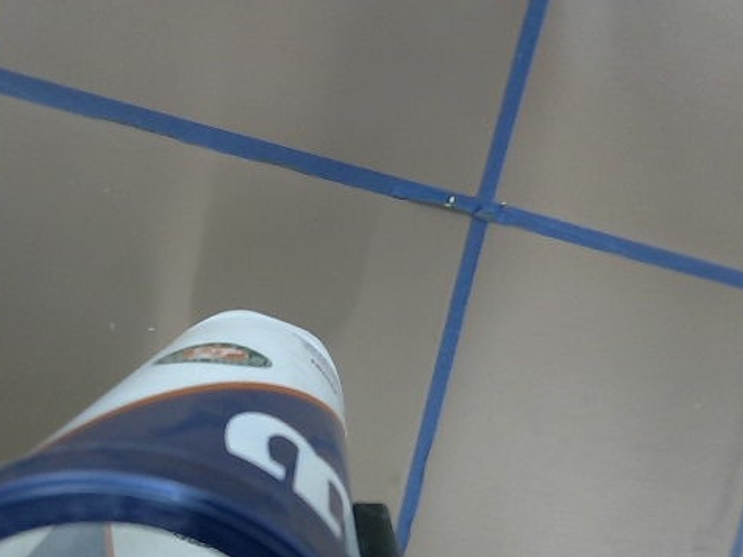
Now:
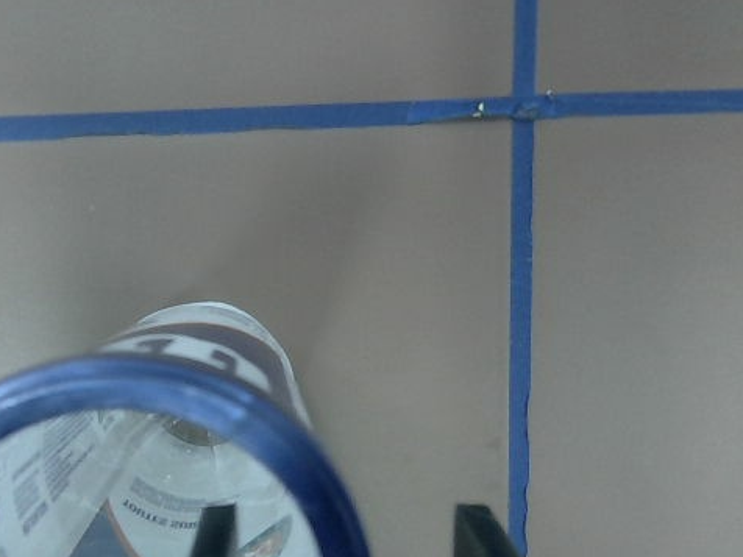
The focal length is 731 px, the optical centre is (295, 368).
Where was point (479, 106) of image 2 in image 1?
[451, 199]
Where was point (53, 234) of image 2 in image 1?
[63, 203]
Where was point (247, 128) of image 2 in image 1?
[262, 159]
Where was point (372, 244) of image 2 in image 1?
[339, 287]
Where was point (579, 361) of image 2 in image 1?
[474, 425]
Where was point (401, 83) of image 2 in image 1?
[396, 161]
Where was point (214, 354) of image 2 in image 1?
moved
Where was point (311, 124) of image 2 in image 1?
[316, 172]
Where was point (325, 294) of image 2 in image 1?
[290, 319]
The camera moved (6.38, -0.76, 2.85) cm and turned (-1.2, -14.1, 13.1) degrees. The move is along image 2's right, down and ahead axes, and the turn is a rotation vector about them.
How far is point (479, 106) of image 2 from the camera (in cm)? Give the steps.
Match in image 1: (451, 199)
Lens distortion: small
Corrected for the turn = (451, 199) rotated by (1.2, 14.1, -13.1) degrees = (604, 113)
Parallax in x = 604 - 479 = 125 px
Pixels from centre = 604 - 295 = 309 px
Depth = (focal length * move right - pixels from centre * move ahead) / parallax = (731 * 6.38 - 309 * 2.85) / 125 = (4663.78 - 880.65) / 125 = 3783.13 / 125 = 30.3 cm
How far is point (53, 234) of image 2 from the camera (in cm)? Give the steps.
Match in image 1: (63, 203)
Lens distortion: small
Corrected for the turn = (63, 203) rotated by (1.2, 14.1, -13.1) degrees = (217, 230)
Parallax in x = 217 - 53 = 164 px
Pixels from centre = 217 - 295 = -78 px
Depth = (focal length * move right - pixels from centre * move ahead) / parallax = (731 * 6.38 - (-78) * 2.85) / 164 = (4663.78 - (-222.3)) / 164 = 4886.08 / 164 = 29.8 cm
